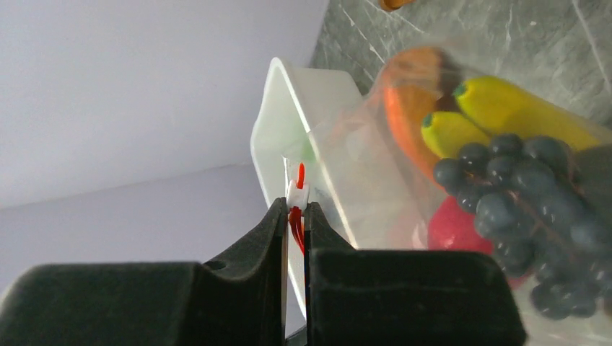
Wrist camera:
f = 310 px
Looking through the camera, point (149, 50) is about 21.8 in away.
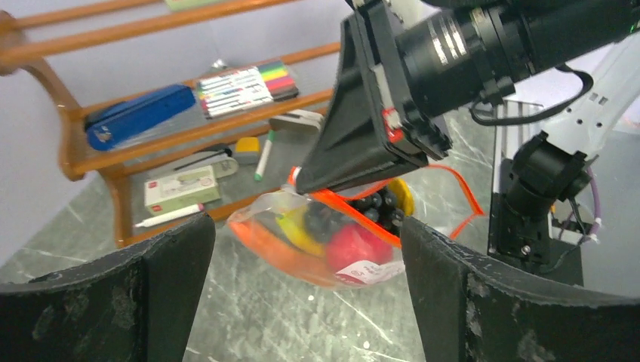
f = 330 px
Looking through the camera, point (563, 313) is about 1.9 in away.
